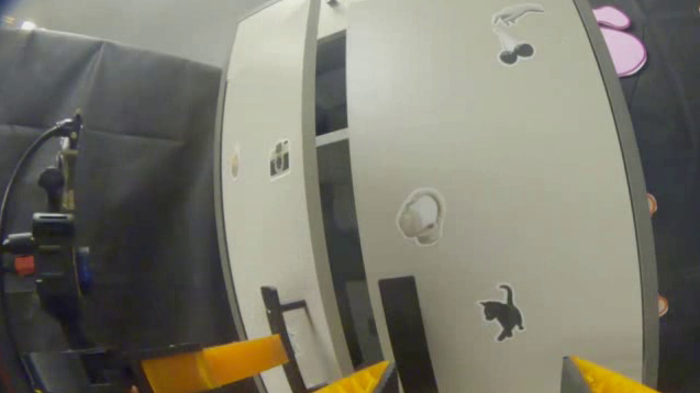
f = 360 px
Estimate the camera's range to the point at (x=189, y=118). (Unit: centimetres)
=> 83.7 centimetres
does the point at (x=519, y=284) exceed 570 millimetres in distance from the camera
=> no
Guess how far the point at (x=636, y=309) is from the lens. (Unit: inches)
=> 8.3 inches
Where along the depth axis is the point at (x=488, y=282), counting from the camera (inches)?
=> 10.6 inches
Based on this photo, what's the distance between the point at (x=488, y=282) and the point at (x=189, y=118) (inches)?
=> 33.2 inches
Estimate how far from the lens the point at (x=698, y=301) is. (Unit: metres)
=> 0.356 metres
